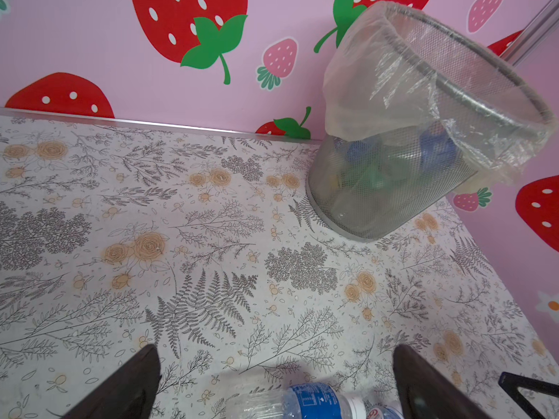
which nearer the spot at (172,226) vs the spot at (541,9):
The spot at (172,226)
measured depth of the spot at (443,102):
9.8 in
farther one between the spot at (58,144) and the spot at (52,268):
The spot at (58,144)
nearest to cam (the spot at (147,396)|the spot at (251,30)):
The spot at (147,396)
